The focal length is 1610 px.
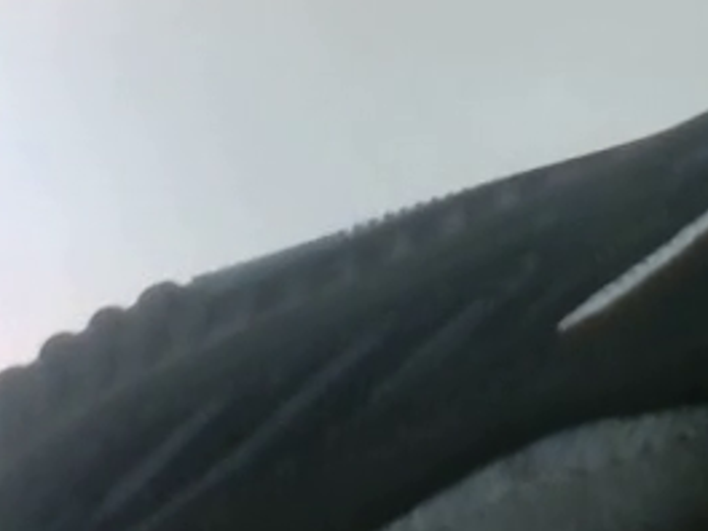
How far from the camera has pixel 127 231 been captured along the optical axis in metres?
0.427

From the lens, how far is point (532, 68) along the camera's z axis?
40.2cm

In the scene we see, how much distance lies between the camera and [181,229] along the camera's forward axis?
42.3 centimetres

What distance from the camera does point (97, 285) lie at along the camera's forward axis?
0.428m

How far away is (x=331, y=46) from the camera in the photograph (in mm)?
417

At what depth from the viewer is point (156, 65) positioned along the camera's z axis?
427mm

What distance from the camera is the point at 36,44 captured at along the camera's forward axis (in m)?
0.437

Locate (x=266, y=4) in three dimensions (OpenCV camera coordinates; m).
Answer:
(-0.022, -0.067, 0.421)

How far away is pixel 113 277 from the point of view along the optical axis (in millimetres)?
427

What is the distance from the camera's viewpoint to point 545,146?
0.396 metres
